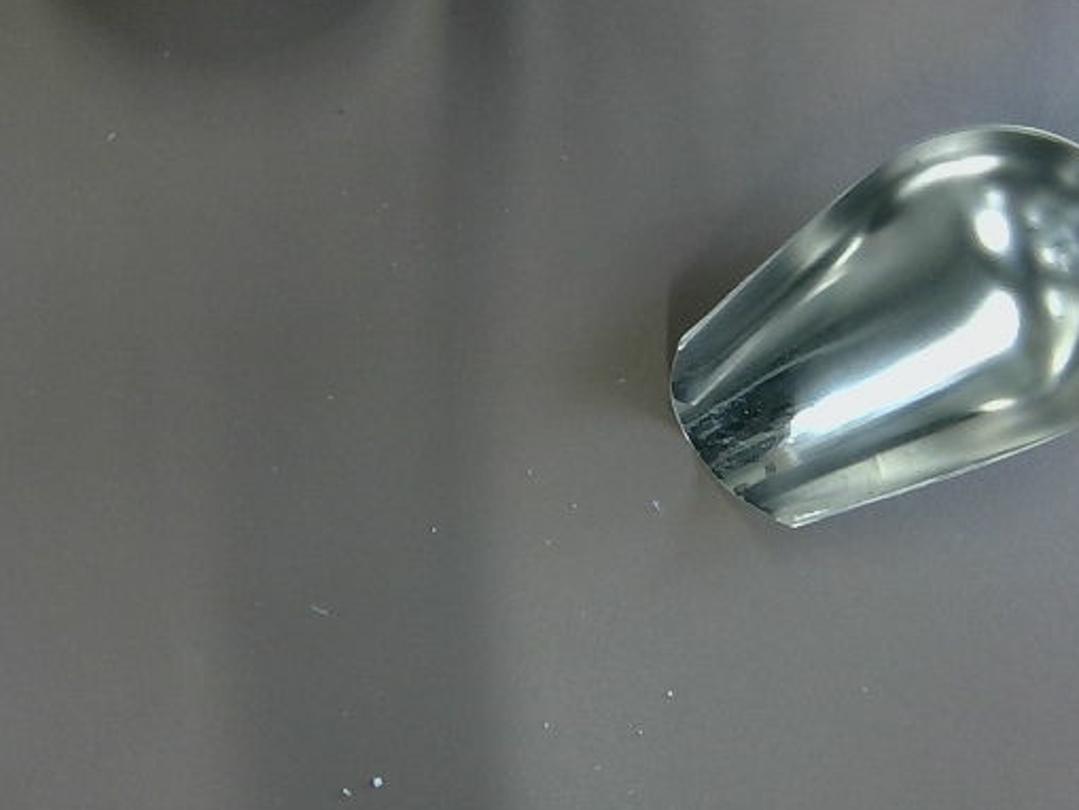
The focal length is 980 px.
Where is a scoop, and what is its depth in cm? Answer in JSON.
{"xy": [948, 319], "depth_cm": 30.3}
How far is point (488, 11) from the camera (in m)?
0.333
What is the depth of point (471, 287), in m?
0.331
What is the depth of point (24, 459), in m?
0.332
